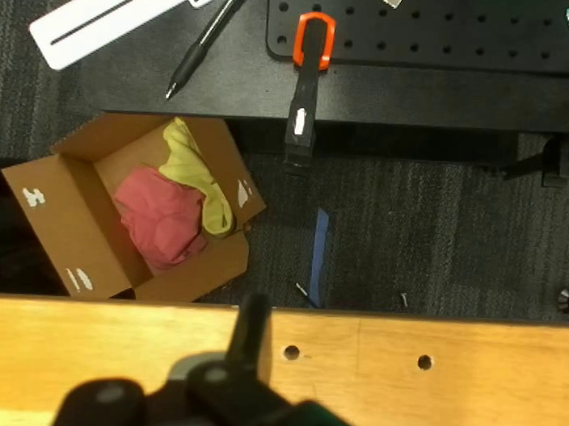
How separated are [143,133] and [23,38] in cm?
33.2

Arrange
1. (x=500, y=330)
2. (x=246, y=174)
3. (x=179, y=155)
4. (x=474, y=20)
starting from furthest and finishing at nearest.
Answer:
1. (x=179, y=155)
2. (x=246, y=174)
3. (x=474, y=20)
4. (x=500, y=330)

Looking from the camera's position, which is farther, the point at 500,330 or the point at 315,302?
the point at 315,302

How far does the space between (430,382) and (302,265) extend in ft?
2.990

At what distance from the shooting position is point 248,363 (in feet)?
0.403

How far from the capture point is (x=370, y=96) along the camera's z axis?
0.470m

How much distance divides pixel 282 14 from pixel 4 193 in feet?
2.868

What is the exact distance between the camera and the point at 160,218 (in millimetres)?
1214

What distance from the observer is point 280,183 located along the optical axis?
126.2 cm

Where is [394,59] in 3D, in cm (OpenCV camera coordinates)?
(8.5, -11.9, 45.9)

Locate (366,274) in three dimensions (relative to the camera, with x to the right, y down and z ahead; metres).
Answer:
(0.175, 0.132, 1.250)

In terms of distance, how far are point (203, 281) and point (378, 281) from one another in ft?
1.299

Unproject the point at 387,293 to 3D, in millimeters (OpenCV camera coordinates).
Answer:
(220, 172, 1248)

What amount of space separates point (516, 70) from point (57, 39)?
355mm

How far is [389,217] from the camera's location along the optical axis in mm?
1246

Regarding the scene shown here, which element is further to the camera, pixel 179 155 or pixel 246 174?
pixel 179 155

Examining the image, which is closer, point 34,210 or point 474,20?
point 474,20

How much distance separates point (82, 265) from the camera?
1053mm

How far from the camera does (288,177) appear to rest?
126.1 cm

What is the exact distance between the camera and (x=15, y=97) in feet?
4.284

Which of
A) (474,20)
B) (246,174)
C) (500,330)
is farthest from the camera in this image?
(246,174)

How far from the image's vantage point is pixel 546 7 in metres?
0.451

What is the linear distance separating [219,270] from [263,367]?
0.924 meters
